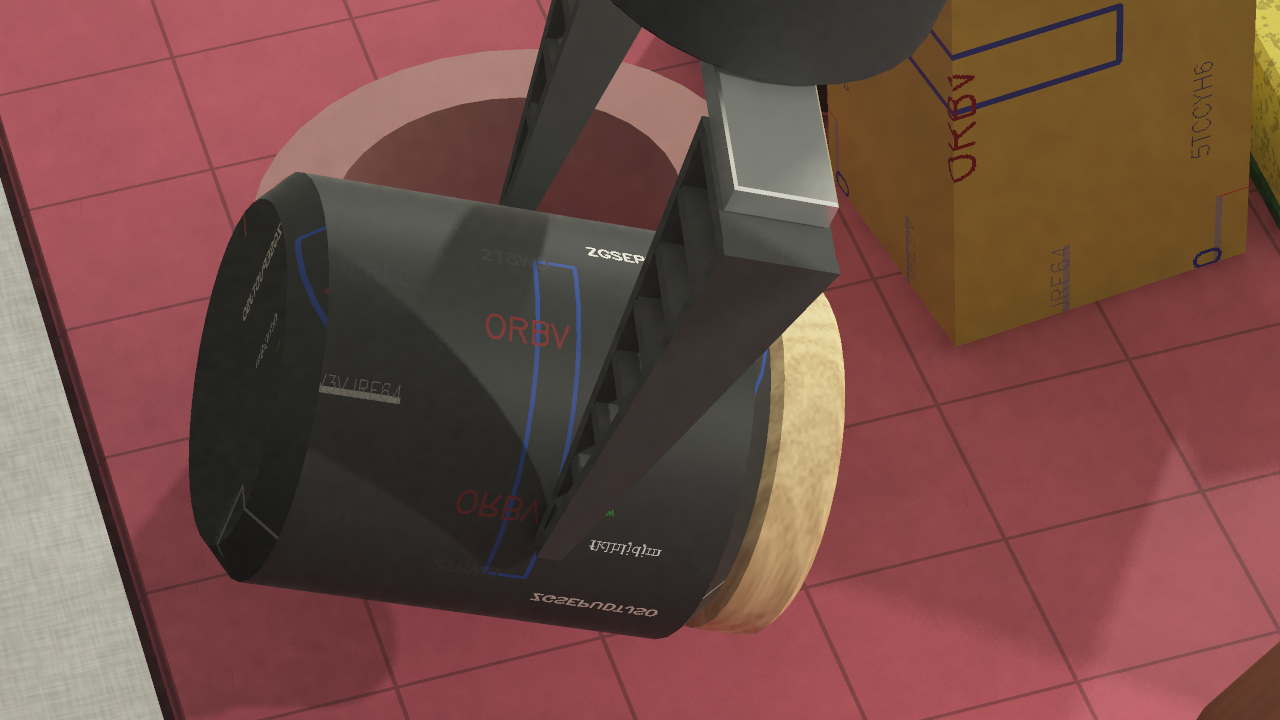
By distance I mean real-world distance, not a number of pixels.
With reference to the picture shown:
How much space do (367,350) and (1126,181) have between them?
0.246 metres

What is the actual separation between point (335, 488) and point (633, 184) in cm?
21.2

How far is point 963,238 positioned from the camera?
3.428 feet

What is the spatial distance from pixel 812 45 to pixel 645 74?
0.878 ft

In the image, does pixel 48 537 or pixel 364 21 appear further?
pixel 48 537

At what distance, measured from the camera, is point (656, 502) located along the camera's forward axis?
88.7 cm

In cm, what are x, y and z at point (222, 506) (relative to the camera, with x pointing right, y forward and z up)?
(-7.7, 89.3, -2.7)

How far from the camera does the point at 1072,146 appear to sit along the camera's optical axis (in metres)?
1.041

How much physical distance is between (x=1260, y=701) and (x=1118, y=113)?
291 millimetres

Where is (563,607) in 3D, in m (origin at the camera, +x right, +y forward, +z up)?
(-0.014, 0.902, -0.046)

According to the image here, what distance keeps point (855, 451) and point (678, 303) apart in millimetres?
234

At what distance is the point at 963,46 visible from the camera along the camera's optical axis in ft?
3.313

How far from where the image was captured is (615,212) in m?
1.076

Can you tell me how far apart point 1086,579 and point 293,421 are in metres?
0.215

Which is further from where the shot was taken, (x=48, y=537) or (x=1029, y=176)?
(x=48, y=537)

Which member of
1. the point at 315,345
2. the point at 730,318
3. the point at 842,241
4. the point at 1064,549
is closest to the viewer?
the point at 730,318

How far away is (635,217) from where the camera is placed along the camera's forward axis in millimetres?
1072

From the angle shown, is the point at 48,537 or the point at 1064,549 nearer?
the point at 1064,549

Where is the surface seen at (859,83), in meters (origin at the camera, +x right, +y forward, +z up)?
(0.049, 1.072, 0.061)

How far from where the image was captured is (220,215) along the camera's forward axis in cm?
111.3

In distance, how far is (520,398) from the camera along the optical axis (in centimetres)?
87.6

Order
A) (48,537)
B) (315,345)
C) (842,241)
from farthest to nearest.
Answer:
1. (48,537)
2. (842,241)
3. (315,345)

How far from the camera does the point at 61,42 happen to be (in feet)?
3.819
